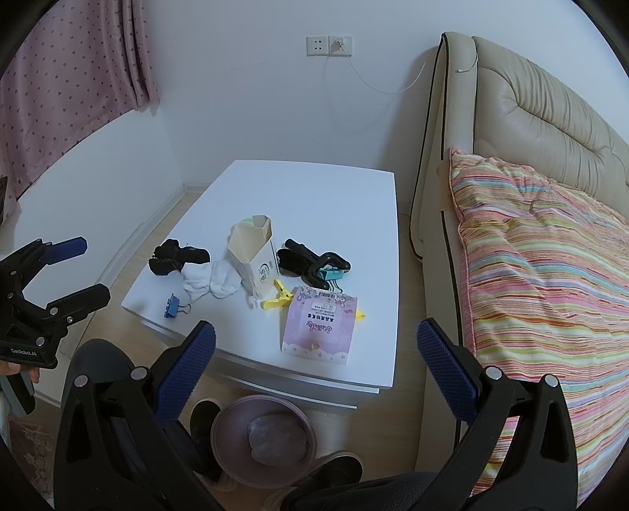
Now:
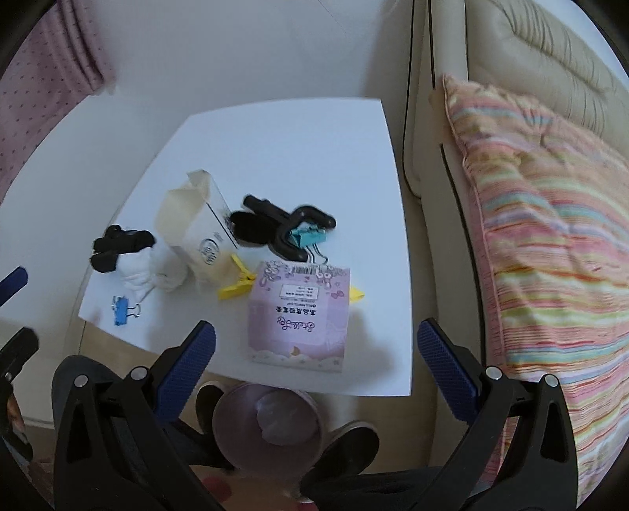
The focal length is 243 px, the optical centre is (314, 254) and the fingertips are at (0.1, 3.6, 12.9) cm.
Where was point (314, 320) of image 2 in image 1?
[332, 325]
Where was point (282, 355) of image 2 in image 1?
[306, 348]
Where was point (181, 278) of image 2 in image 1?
[234, 289]
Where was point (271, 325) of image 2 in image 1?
[302, 326]
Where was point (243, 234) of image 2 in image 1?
[285, 266]
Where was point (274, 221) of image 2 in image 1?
[307, 260]
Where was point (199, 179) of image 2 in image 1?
[262, 221]
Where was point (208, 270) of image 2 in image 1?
[260, 286]
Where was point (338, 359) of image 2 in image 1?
[345, 354]
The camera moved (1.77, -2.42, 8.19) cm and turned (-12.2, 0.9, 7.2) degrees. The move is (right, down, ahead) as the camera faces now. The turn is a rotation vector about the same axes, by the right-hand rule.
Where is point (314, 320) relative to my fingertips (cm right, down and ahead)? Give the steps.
Match in image 1: (332, 325)
Lens distortion: small
Without the rotation = (332, 325) rotated by (12.2, -0.9, -7.2) degrees = (333, 269)
Parallax in y = 269 − 320 = -51 px
Pixels from centre = 269 − 254 = 15 px
Depth = (focal length × move down − pixels from centre × move ahead) ÷ parallax = (243 × (-2.42) − 15 × 8.19) ÷ (-51) = (-588.06 − 122.85) ÷ (-51) = -710.91 ÷ (-51) = 13.9 cm
Right of the camera = (x − centre x) × depth ÷ focal length = (314 − 314) × 13.9 ÷ 243 = 0.0 cm
Down from the camera = (y − centre y) × depth ÷ focal length = (320 − 254) × 13.9 ÷ 243 = 3.8 cm
Offset = (right, down, depth) − fingertips = (0.0, 3.8, 13.9) − (0.1, 3.6, 12.9) = (-0.1, 0.2, 1.0) cm
Between the fingers? maybe
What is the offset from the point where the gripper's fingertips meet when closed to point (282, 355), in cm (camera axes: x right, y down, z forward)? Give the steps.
Match in image 1: (306, 348)
Lens distortion: small
Without the rotation = (306, 348) rotated by (12.2, -0.9, -7.2) degrees = (311, 293)
Parallax in y = 293 − 355 = -62 px
Pixels from centre = 293 − 254 = 39 px
Depth = (focal length × move down − pixels from centre × move ahead) ÷ parallax = (243 × (-2.42) − 39 × 8.19) ÷ (-62) = (-588.06 − 319.41) ÷ (-62) = -907.47 ÷ (-62) = 14.6 cm
Right of the camera ≈ -2.1 cm
Down from the camera ≈ 6.5 cm
Offset = (right, down, depth) − fingertips = (-2.1, 6.5, 14.6) − (0.1, 3.6, 12.9) = (-2.2, 2.9, 1.7) cm
Between the fingers? no
